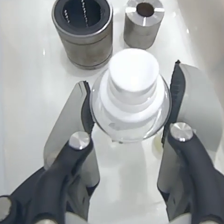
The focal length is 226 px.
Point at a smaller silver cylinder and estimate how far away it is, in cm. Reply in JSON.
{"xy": [142, 24], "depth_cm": 21.0}
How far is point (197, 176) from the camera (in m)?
0.073
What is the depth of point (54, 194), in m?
0.068
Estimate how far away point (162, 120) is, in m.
0.105
